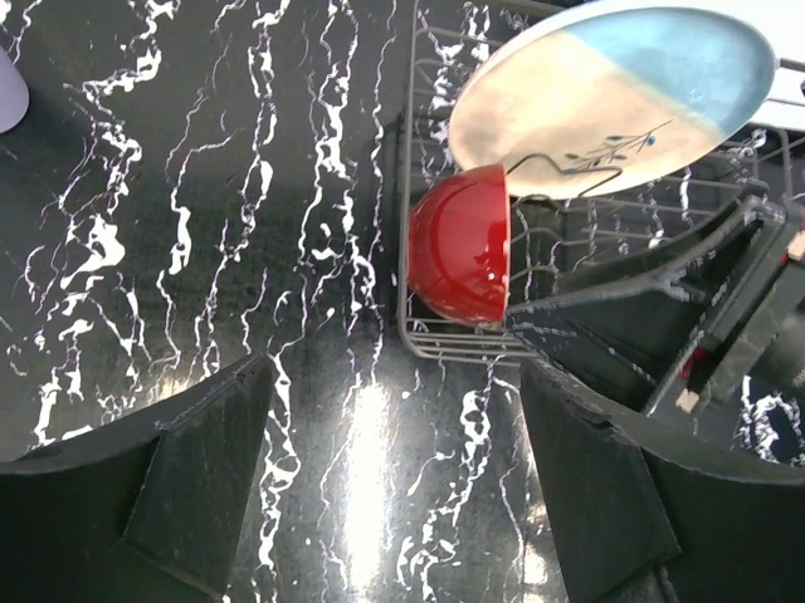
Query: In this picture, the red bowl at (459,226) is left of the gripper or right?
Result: right
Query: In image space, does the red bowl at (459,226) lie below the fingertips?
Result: no
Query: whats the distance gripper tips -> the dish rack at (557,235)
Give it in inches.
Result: 13.6 in
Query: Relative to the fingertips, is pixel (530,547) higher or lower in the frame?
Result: lower
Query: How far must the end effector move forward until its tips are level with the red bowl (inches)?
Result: 6.0 in
